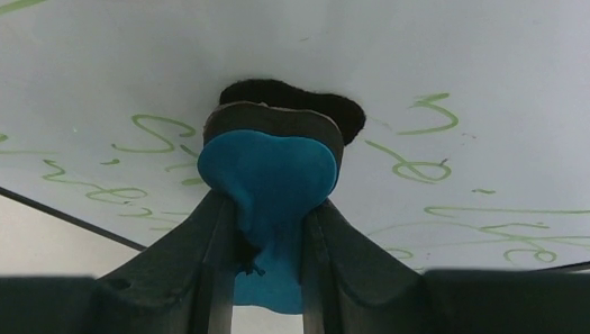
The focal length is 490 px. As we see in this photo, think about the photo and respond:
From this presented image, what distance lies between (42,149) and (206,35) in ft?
0.277

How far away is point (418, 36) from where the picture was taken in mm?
102

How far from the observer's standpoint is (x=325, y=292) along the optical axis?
0.086 m

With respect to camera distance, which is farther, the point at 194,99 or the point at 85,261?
the point at 85,261

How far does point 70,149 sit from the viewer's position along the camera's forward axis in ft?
0.508

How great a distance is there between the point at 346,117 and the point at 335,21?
0.033m

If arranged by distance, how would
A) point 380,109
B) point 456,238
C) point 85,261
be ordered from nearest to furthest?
point 380,109
point 456,238
point 85,261

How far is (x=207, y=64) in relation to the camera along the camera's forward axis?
0.373ft

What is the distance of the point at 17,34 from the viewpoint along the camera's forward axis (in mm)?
109

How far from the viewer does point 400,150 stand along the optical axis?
139 millimetres

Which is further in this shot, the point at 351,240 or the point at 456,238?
the point at 456,238

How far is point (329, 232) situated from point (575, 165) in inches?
3.03

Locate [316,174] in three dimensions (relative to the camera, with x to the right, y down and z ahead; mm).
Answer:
(5, 2, 119)

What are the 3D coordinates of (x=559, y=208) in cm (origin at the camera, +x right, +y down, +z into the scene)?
(8.2, 1.3, 15.6)

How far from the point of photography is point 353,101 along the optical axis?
122 mm

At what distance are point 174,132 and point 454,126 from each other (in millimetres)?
77

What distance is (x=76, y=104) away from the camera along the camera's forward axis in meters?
0.133

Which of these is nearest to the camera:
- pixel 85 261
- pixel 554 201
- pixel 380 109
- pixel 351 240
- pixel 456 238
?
pixel 351 240

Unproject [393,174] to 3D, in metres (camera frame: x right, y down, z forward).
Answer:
(0.030, 0.002, 0.151)

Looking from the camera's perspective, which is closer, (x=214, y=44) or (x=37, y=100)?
(x=214, y=44)

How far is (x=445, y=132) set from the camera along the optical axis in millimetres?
129

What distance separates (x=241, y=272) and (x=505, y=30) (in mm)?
89

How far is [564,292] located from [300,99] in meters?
0.093
